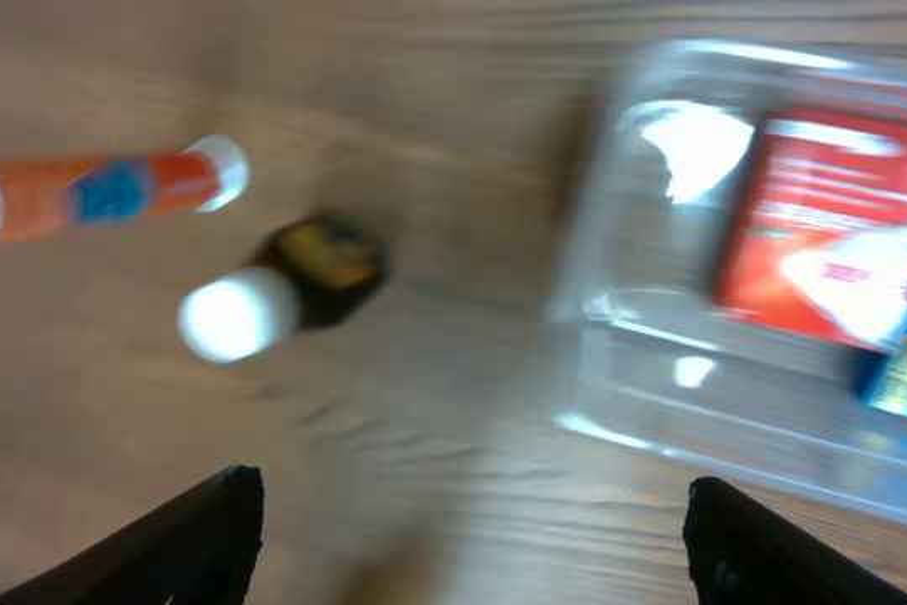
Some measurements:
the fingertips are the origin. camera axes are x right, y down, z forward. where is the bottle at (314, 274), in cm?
(-6.5, -4.6, 13.4)

